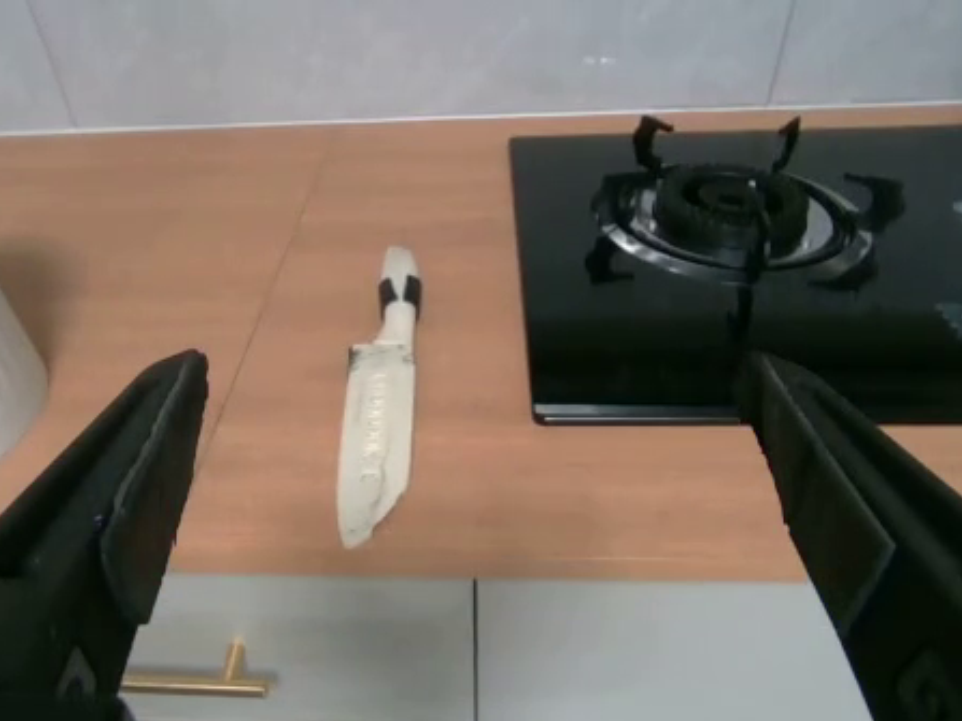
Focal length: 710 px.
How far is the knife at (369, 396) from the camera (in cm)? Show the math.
Actual size: about 4.3 cm
Edges: (345, 394), (413, 400)
Apparent size = sqrt((413 - 345)^2 + (400 - 394)^2) = 68 px
Depth = focal length * actual size / apparent size = 710 * 4.3 / 68 = 44.9 cm
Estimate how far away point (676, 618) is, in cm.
38.7
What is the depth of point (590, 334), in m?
0.475
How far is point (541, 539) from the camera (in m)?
0.362
